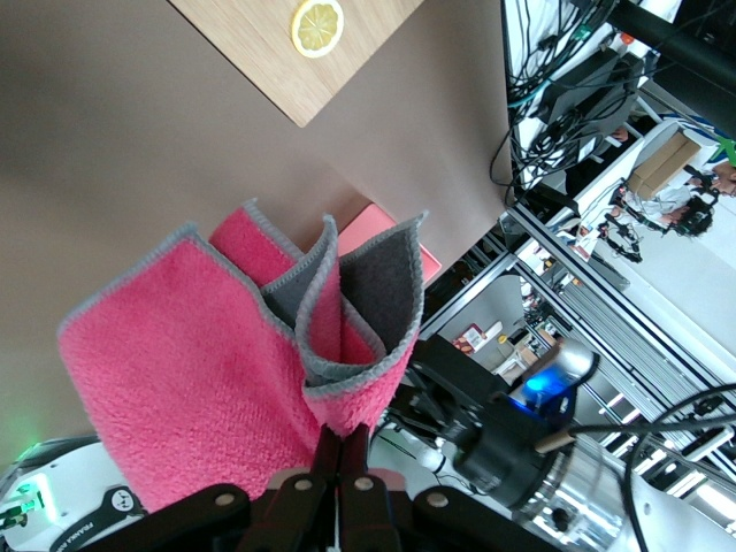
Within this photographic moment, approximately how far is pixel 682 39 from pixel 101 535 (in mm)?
1272

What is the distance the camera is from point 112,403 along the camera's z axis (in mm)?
181

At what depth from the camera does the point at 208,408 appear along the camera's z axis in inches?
7.11

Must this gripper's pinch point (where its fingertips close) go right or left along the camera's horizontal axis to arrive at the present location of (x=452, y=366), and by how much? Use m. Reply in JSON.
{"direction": "right", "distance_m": 0.076}

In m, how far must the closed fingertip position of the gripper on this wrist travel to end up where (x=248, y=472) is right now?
0.039

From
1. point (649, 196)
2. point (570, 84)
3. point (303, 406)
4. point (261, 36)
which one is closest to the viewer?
point (303, 406)

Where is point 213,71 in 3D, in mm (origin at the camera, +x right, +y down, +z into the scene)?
(-154, -203, 430)

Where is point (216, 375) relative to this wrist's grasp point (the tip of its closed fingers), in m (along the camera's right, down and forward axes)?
(-0.054, -0.023, 0.021)

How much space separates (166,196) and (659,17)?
85.2 cm

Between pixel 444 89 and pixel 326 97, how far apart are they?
0.262 meters

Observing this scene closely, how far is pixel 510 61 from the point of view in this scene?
0.783 m

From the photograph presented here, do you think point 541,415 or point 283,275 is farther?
point 541,415

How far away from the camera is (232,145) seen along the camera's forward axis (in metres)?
0.515

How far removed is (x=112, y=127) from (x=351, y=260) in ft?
1.110

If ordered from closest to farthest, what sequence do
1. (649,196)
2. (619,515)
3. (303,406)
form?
(303,406)
(619,515)
(649,196)

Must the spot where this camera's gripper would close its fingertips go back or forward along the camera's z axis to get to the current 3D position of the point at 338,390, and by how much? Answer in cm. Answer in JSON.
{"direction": "back", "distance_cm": 2.0}

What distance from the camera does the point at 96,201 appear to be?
0.450m

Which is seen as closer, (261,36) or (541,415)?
(541,415)

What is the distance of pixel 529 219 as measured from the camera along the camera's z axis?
1360 millimetres

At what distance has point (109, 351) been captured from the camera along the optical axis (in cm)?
18.5

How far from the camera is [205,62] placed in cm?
41.8

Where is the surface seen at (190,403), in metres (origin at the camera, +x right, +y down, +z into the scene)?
(-0.074, 0.050, 0.182)

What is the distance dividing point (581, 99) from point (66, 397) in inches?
46.72

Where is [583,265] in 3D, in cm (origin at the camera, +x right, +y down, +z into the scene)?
(61.3, -4.6, 128.4)

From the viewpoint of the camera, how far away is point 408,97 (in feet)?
2.189

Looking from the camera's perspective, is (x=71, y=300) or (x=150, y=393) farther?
(x=71, y=300)

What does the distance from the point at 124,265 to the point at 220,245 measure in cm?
39.5
